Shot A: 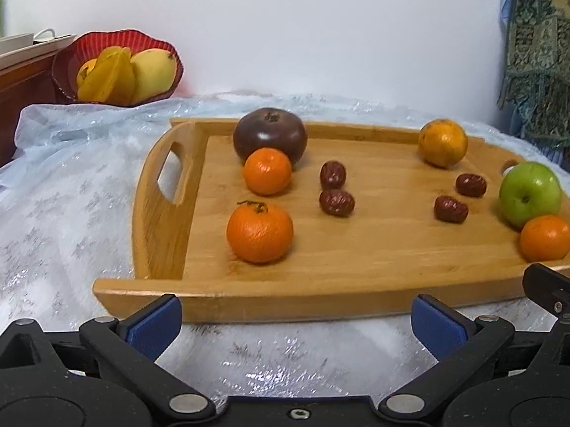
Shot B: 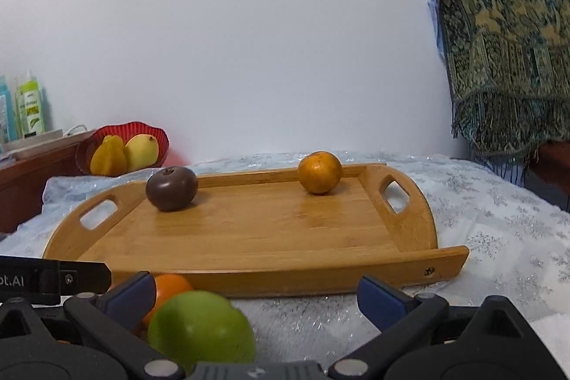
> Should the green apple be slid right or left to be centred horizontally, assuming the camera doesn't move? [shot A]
left
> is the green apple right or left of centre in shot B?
left
